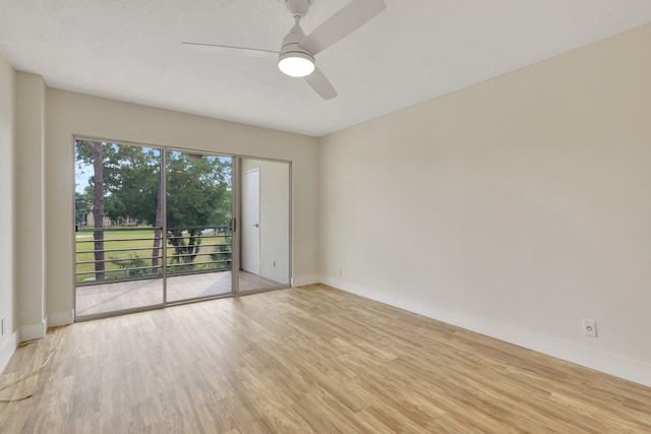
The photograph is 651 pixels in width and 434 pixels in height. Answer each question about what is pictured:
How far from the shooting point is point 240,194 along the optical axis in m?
4.62

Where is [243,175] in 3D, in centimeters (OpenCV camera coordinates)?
(-131, -67, 476)

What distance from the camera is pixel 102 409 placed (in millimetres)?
1860

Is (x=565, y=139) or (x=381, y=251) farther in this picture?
(x=381, y=251)

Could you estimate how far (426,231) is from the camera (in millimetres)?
3545

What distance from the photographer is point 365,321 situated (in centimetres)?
337

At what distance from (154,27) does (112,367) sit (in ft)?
8.53

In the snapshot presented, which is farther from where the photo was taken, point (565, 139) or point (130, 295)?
point (130, 295)

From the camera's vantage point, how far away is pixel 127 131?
356 cm

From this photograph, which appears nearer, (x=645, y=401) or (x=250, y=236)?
(x=645, y=401)

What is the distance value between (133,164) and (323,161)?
2782 mm

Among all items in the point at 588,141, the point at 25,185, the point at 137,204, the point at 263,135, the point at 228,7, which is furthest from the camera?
the point at 263,135

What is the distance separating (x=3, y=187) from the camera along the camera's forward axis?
2471 millimetres

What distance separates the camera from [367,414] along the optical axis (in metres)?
1.81

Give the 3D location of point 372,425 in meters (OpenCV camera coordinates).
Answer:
(0.27, 1.21, 1.71)

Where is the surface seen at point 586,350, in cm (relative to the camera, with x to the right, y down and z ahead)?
(209, 107, 237)

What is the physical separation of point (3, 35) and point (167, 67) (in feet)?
3.53

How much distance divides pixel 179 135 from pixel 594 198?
4.43 metres

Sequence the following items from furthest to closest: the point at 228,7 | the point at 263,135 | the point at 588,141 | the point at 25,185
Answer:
the point at 263,135
the point at 25,185
the point at 588,141
the point at 228,7

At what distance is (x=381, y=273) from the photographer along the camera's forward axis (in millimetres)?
4113

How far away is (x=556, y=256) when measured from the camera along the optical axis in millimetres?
2537

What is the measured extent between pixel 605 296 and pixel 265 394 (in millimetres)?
2655

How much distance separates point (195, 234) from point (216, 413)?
110 inches
